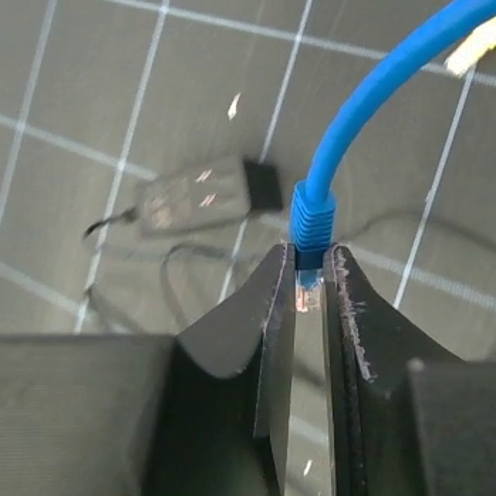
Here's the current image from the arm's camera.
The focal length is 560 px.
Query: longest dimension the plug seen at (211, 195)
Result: 0.084 meters.
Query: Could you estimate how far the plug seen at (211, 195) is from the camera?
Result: 0.296 meters.
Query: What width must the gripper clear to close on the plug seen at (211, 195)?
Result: 0.034 meters.
